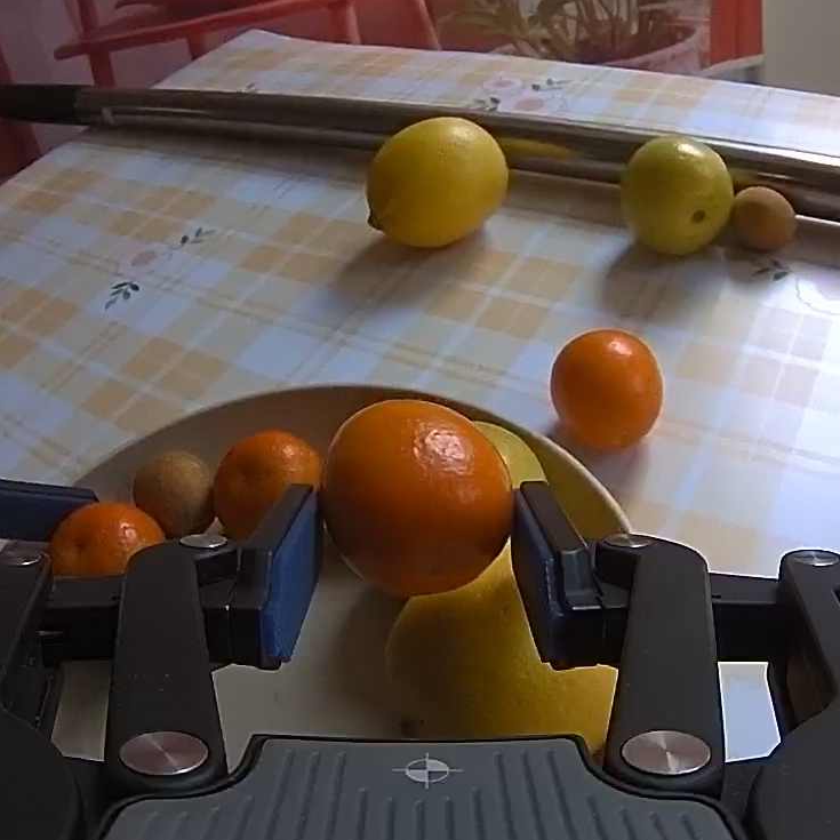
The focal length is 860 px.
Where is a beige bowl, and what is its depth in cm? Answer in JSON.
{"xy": [332, 687], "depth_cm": 21.4}
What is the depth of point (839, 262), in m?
0.322
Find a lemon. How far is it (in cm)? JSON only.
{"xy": [440, 172], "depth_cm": 35.1}
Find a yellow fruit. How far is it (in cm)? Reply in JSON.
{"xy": [465, 672], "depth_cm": 16.3}
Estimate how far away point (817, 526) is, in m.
0.228
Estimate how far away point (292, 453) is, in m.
0.245
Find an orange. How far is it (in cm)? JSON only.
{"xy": [414, 496], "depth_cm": 13.3}
